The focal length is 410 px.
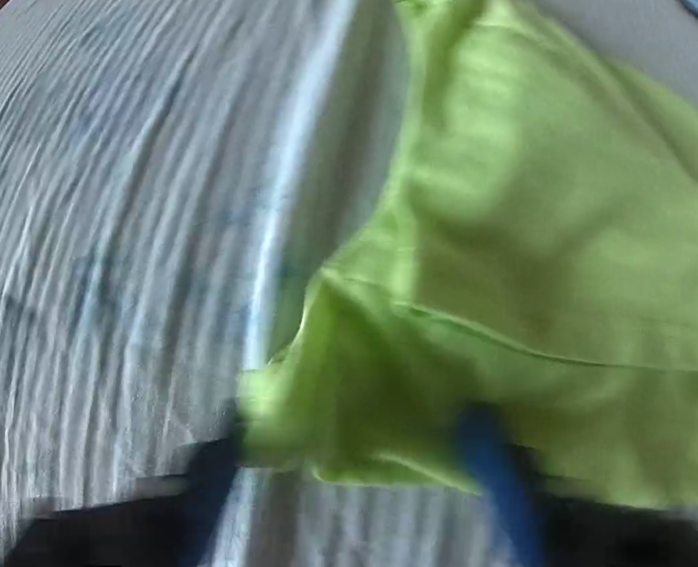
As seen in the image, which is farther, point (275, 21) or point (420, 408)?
point (275, 21)

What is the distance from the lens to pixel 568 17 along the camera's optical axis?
18.6 cm

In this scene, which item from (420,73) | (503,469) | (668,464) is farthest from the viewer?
(420,73)

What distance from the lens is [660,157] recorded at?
0.14 metres

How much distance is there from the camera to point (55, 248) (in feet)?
0.45

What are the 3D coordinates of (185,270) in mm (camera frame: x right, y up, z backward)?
(-57, 5, -136)

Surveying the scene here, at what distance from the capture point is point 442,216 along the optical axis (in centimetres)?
12.7

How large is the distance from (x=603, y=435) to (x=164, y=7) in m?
0.30

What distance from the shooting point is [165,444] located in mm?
118

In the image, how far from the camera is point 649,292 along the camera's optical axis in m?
0.12

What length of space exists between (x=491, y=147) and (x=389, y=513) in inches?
5.12

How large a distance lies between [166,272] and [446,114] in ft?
0.40

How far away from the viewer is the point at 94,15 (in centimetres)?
18.7

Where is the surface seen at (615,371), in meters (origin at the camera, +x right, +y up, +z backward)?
(0.089, -0.029, -0.114)

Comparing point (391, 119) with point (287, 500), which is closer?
point (287, 500)

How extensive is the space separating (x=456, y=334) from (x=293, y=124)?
0.10 m

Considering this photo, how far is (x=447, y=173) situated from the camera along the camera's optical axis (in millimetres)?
134

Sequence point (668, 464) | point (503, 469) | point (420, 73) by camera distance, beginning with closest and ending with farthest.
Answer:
point (503, 469), point (668, 464), point (420, 73)

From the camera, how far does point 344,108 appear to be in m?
0.16

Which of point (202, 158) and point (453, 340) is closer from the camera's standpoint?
point (453, 340)

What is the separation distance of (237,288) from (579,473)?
5.14 inches

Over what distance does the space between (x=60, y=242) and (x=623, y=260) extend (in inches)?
8.72

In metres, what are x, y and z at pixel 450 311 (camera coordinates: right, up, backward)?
(0.027, -0.008, -0.109)
